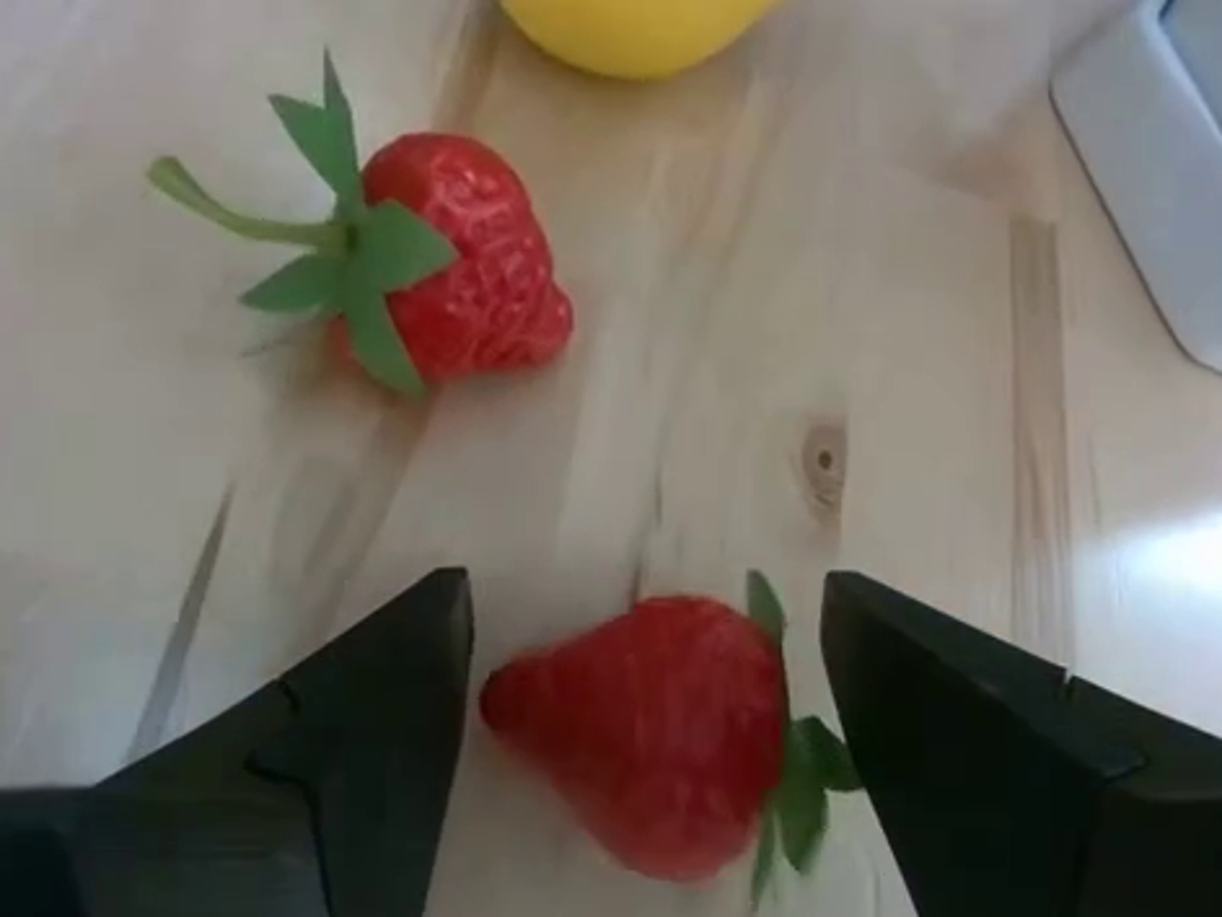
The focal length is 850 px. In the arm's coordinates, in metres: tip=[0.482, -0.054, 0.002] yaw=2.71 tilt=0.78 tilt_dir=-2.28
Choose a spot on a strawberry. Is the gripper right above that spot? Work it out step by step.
Strawberry: pixel (640, 711)
Spot straight below the gripper: (670, 606)
Offset right in the picture ≈ -0.007 m
Offset up in the picture ≈ -0.014 m
Picture right, in the arm's axes = (cos(yaw), sin(yaw)) = (cos(2.71), sin(2.71)) = (-0.908, 0.418)
Picture up, in the arm's axes = (-sin(yaw), cos(yaw)) = (-0.418, -0.908)
Move = offset right × picture right + offset up × picture up = -0.007 × (-0.908, 0.418) + (-0.014) × (-0.418, -0.908) = (0.012, 0.010) m
Target = tip + move = (0.482, -0.054) + (0.012, 0.010) = (0.494, -0.044) m
Distance to move = √(0.012² + 0.010²) = 0.016 m
Lined up (within 0.02 m)? 0.016 < 0.02, so yes
